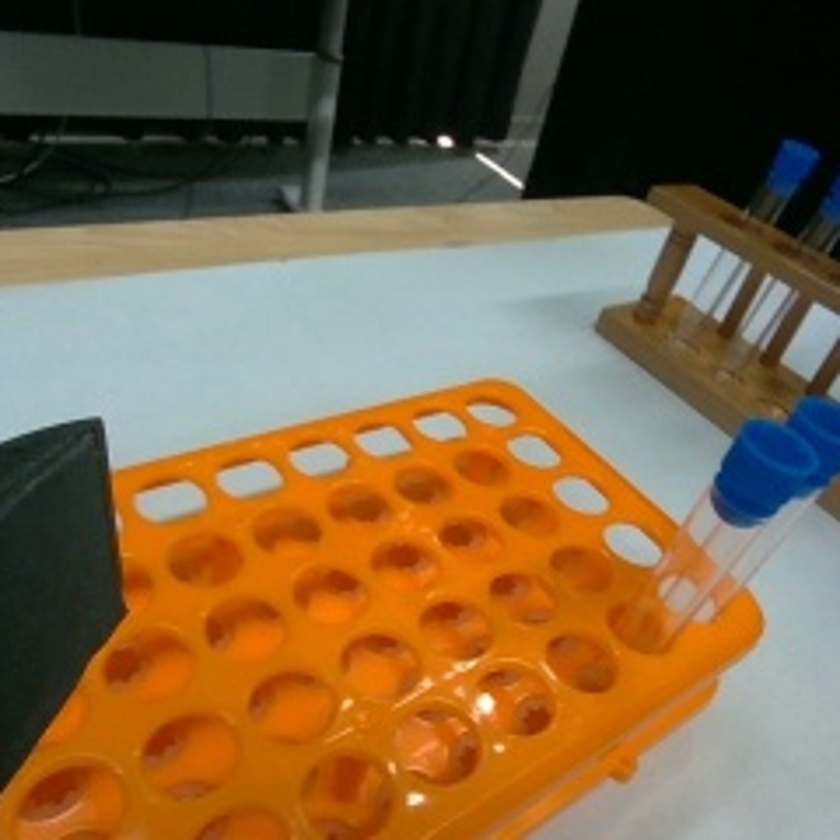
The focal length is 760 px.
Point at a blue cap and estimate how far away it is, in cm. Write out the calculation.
Pixel: (768, 463)
Edge pixels: (722, 517), (794, 431)
Apparent size = √((794 - 722)² + (517 - 431)²) = 112 px
Real size ≈ 2.3 cm
Depth = focal length · real size / apparent size = 760 · 2.3 / 112 = 15.6 cm
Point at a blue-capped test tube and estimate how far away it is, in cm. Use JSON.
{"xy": [796, 162], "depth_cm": 33.3}
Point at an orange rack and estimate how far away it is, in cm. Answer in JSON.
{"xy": [362, 677], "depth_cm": 17.4}
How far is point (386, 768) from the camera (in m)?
0.15
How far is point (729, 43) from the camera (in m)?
1.18
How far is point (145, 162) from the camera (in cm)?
198.6
